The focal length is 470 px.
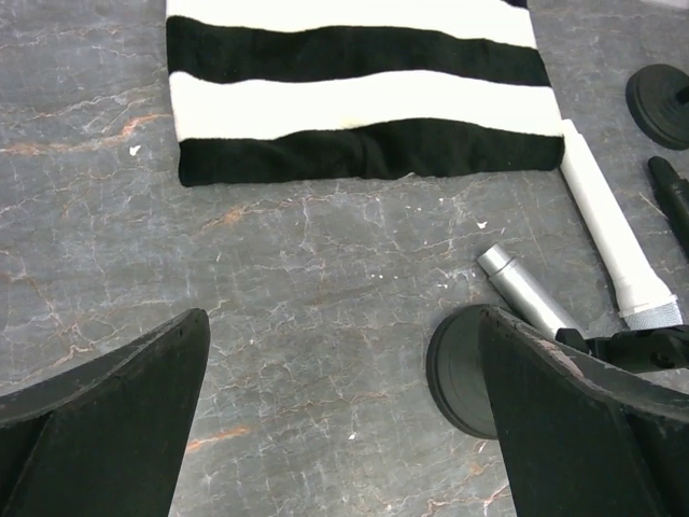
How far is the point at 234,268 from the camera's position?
372mm

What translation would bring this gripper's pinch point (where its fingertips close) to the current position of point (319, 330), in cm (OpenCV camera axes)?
(-1.9, 3.9, 22.6)

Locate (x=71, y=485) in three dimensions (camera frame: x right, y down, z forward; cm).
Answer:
(-4.4, 3.7, 7.5)

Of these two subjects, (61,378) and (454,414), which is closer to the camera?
(61,378)

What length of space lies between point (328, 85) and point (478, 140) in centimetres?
14.6

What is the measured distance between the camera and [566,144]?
469 mm

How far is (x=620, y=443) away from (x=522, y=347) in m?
0.040

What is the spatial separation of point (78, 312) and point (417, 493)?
0.287 meters

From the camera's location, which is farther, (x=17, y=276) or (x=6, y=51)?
(x=6, y=51)

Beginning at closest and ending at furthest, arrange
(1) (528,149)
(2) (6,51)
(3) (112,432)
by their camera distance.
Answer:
(3) (112,432) → (2) (6,51) → (1) (528,149)

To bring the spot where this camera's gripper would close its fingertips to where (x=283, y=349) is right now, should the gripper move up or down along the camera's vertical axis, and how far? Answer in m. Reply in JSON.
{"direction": "down", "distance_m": 0.052}

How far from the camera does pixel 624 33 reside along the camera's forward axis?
1.906 ft

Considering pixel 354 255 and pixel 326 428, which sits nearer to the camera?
pixel 326 428

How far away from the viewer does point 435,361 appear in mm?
379

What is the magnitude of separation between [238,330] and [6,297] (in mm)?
162

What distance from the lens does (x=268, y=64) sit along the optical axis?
1.333ft

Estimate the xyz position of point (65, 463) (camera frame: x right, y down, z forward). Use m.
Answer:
(-0.045, 0.033, 0.074)

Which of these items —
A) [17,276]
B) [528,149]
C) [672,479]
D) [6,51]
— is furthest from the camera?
[528,149]

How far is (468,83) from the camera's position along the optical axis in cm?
44.4

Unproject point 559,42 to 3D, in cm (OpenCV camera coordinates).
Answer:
(25.4, -25.5, 54.5)

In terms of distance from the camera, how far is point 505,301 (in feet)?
1.402

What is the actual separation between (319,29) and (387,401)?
333 millimetres

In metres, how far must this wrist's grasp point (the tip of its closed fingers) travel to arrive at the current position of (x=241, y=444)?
0.232

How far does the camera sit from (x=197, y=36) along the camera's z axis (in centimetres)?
39.3

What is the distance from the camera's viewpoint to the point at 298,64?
0.413m

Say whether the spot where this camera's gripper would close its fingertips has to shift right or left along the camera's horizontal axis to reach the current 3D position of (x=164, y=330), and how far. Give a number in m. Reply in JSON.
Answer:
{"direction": "left", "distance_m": 0.046}
